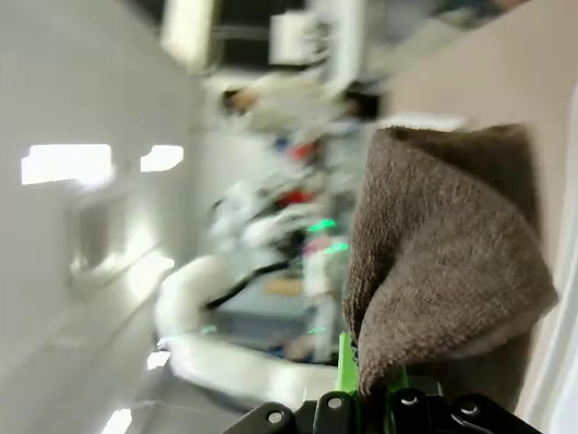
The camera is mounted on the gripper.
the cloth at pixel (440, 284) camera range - 10 cm.
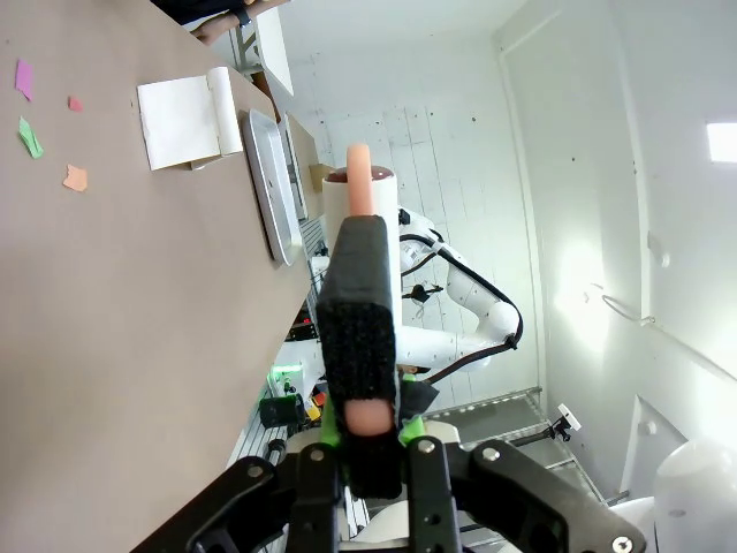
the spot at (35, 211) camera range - 22 cm.
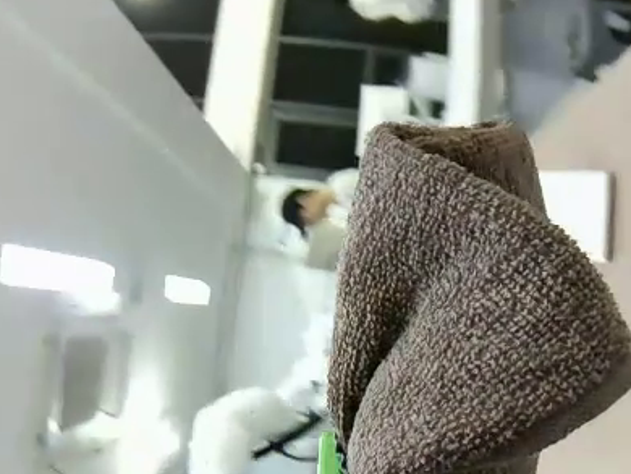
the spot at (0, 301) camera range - 227 cm.
